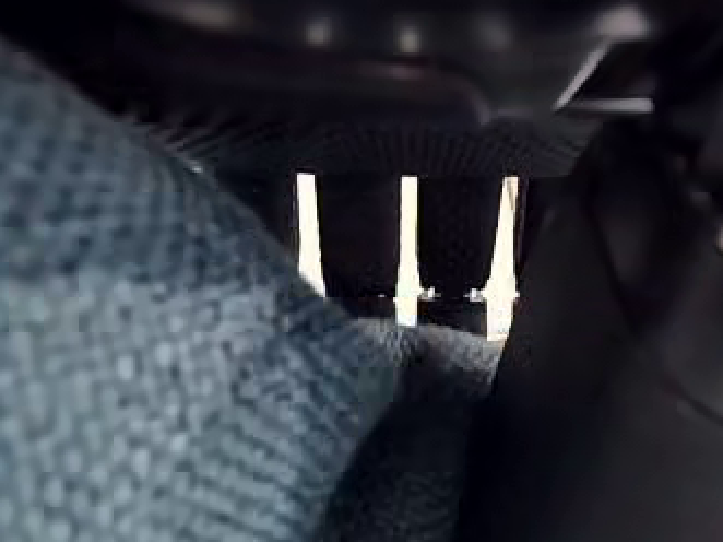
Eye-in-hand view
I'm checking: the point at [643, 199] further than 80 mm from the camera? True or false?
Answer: false
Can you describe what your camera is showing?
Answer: A blurry, dim close-up shows blue-grey textured fabric on the left, dark surfaces around it, and three bright vertical strips near the middle.
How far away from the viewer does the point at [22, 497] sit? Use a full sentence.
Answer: In camera coordinates, the point at [22, 497] has a depth of 42 mm.
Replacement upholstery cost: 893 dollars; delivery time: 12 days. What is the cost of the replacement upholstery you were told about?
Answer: 893 dollars
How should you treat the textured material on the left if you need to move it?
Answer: Gently, without snagging its surface.
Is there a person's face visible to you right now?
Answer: No, I don't see a face.
